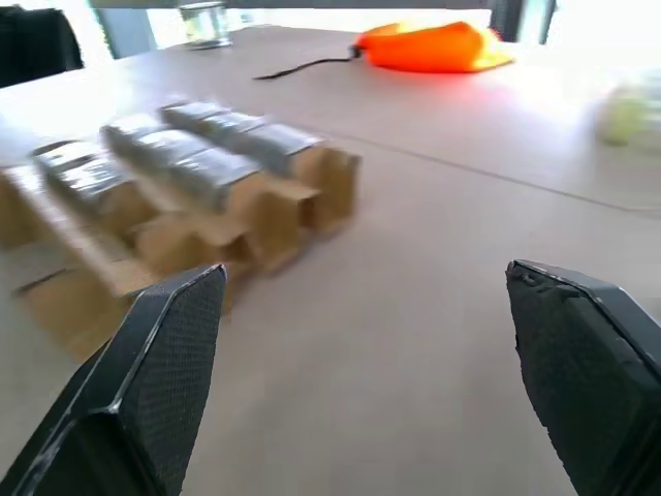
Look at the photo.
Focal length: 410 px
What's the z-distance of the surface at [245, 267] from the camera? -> 8.3 in or so.
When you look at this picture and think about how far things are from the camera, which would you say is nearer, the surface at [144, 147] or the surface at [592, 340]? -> The surface at [592, 340] is closest.
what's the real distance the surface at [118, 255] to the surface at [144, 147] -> My estimate is 4.1 in.
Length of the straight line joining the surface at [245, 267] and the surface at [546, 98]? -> Around 14.7 in.
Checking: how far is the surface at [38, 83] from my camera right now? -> 23.1 in from the camera.
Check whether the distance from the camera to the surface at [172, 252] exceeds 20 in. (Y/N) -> N
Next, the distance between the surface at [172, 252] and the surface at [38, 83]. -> Best guess: 22.7 in.
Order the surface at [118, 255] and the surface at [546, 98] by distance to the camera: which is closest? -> The surface at [118, 255] sits closer.
